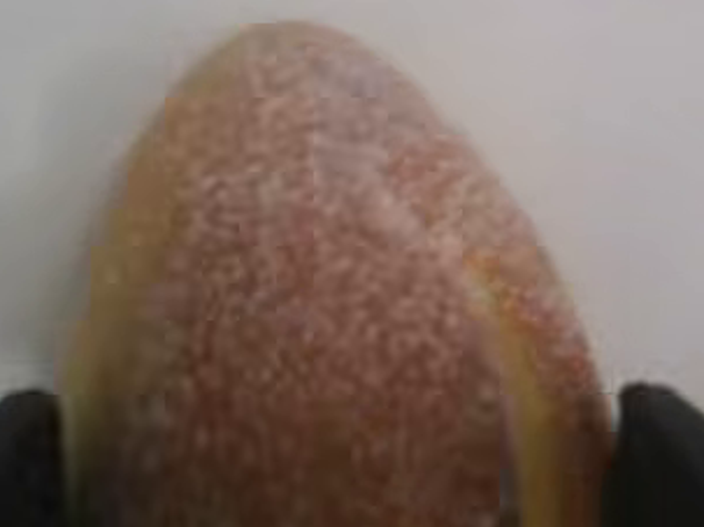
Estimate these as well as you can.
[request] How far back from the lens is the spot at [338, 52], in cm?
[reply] The depth is 16 cm.
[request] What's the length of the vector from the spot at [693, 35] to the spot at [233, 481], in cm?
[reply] Around 10 cm, point to point.
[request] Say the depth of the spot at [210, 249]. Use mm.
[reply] Maybe 120 mm.
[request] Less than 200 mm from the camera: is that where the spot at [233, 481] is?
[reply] yes
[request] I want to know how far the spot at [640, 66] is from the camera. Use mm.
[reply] I'd say 164 mm.
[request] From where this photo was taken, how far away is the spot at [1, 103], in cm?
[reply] It's about 16 cm away.
